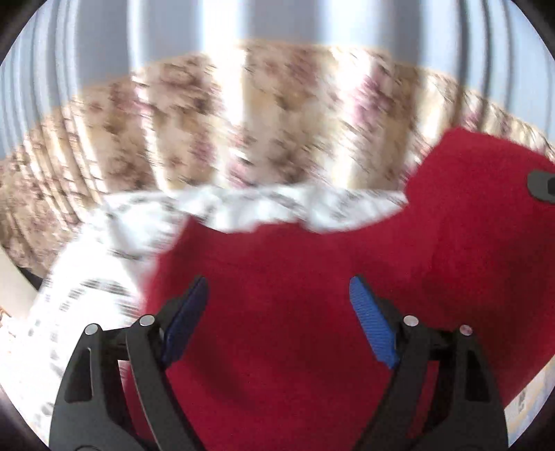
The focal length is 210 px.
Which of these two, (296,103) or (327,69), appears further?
(296,103)

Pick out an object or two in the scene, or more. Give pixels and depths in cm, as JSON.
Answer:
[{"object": "red knitted garment", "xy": [312, 312], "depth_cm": 16.9}]

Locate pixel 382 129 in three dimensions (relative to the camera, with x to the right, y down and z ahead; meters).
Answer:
(0.209, -0.184, 0.362)

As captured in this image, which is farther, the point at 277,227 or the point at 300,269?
the point at 277,227

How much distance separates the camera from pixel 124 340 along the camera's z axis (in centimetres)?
6.0

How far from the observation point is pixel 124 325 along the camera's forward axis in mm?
168

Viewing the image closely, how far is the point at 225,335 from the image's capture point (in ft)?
0.491

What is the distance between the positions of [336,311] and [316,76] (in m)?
0.435

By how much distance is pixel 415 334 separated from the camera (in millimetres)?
63

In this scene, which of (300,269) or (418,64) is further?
(418,64)

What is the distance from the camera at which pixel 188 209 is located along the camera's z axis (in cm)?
31.7

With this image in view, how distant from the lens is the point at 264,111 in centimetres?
36.6

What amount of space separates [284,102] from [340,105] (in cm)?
11.3

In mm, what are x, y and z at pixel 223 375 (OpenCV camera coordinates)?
(-40, 111, 122)

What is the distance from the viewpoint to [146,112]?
368 millimetres

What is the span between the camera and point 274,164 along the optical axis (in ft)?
1.491

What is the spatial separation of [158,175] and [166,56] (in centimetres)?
30.3

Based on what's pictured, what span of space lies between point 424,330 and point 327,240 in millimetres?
172
